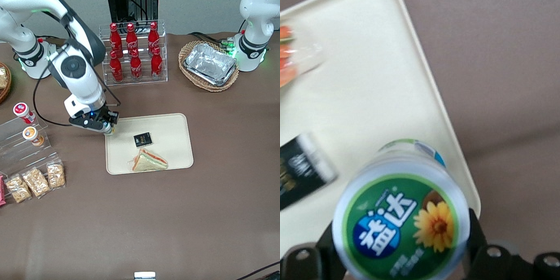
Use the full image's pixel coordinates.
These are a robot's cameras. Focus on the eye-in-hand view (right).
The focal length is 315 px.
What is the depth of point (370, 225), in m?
0.121
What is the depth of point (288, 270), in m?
0.098
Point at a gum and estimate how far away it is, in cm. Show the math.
Location: (401, 232)
Endpoints: (355, 276), (449, 175)
Apparent size = √((449 - 355)² + (276 - 175)²) = 138 px
Actual size ≈ 5.4 cm
Distance from the camera = focal length · actual size / apparent size = 315 · 5.4 / 138 = 12.3 cm
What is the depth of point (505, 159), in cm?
30.9
